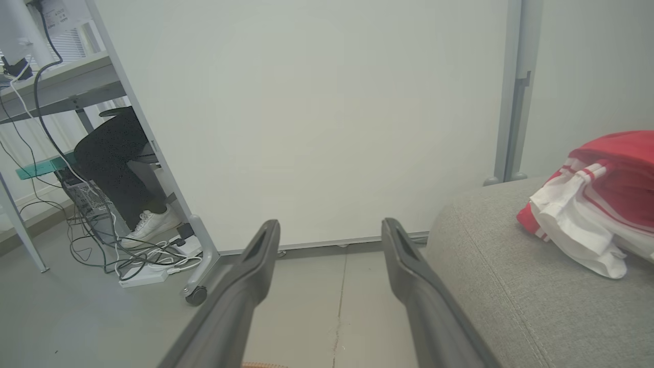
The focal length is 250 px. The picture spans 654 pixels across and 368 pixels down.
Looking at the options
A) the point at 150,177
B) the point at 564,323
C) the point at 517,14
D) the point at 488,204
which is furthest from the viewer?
the point at 150,177

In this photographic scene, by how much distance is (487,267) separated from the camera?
29.8 cm

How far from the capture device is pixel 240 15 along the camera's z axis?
573 millimetres

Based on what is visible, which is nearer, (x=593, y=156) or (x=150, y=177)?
(x=593, y=156)

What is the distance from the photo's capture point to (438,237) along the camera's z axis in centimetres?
44.2

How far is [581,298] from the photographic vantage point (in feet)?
0.701

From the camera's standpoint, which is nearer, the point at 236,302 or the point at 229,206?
the point at 236,302

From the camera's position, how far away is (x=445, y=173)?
705mm

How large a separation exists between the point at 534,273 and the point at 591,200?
0.089 m

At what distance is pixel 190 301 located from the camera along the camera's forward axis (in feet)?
2.518

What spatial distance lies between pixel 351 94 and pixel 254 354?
0.681m

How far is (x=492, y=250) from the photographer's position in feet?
1.016

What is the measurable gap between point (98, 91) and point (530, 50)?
4.056 feet

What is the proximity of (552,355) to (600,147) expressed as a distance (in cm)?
18.8

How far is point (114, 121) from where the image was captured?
1.126m

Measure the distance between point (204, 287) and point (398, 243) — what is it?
0.883m

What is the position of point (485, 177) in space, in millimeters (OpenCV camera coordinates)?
(451, -15, 700)

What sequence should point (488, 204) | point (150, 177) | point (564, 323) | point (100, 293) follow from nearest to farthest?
point (564, 323) → point (488, 204) → point (100, 293) → point (150, 177)

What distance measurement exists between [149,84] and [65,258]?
1.246 m

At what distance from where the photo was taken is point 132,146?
1.200 meters

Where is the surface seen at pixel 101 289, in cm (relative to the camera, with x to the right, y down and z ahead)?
(-86.9, 41.4, 95.2)

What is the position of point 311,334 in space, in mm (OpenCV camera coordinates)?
(-32, 376, 620)

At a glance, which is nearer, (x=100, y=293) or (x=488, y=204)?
(x=488, y=204)
